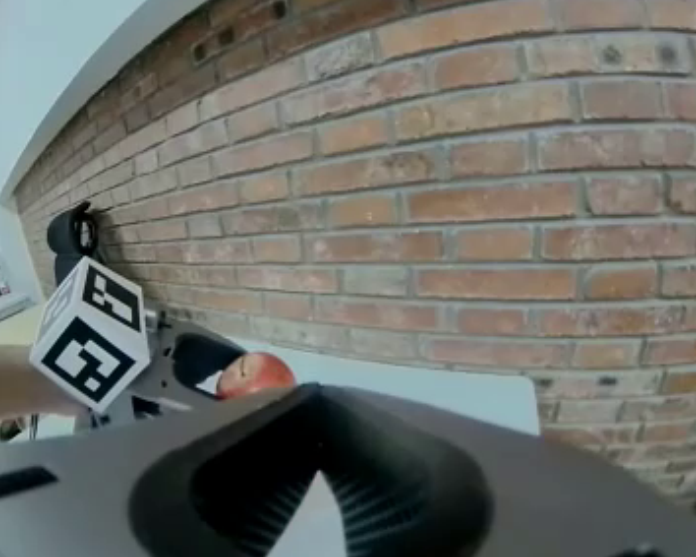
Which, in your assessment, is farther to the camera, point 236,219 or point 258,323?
point 258,323

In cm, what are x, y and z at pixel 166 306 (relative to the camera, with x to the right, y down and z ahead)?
(-51.6, 8.8, 77.1)

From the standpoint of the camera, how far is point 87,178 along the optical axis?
745 mm

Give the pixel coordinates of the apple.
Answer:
(258,374)

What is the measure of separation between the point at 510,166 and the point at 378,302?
0.922ft

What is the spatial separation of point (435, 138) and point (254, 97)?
1.005 feet

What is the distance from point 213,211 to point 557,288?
2.015ft

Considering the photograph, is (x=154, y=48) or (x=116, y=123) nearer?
(x=154, y=48)

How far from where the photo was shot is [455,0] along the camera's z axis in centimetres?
27.0

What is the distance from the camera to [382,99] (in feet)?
1.180

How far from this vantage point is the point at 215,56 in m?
0.420

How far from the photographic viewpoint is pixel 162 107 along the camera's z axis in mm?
512

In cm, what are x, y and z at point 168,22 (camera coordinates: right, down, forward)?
(-32.2, -44.9, 36.4)

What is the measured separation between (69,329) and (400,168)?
396mm

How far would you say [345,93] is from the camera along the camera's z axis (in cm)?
37.5

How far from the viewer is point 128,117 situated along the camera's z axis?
565 millimetres

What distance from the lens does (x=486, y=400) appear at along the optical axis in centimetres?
40.3
